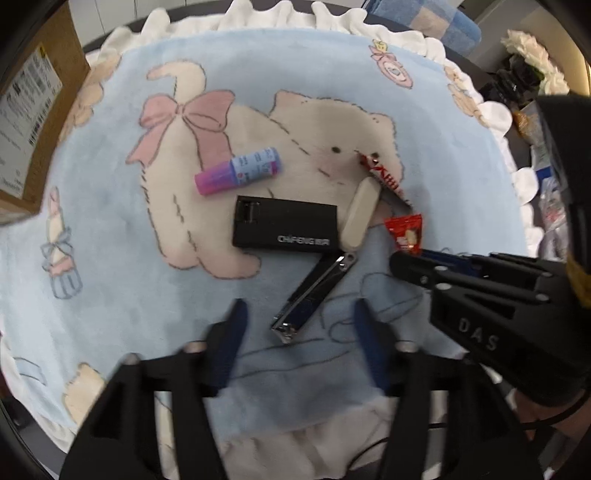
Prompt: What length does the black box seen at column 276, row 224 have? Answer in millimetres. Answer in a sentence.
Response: The overall length of the black box seen at column 276, row 224 works out to 66 mm.

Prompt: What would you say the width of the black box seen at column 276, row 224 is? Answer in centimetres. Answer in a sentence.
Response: A gripper closing on the black box seen at column 276, row 224 needs an opening of about 3 cm.

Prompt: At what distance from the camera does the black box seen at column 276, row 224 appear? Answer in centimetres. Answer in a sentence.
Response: The distance between the lens and the black box seen at column 276, row 224 is 14 cm.

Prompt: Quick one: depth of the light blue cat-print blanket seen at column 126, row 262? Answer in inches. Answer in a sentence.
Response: Along the camera's viewing axis, the light blue cat-print blanket seen at column 126, row 262 is 5 in out.

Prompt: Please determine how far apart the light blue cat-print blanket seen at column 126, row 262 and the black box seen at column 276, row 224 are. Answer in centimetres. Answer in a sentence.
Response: Measured in 3D, the distance from the light blue cat-print blanket seen at column 126, row 262 to the black box seen at column 276, row 224 is 11 cm.

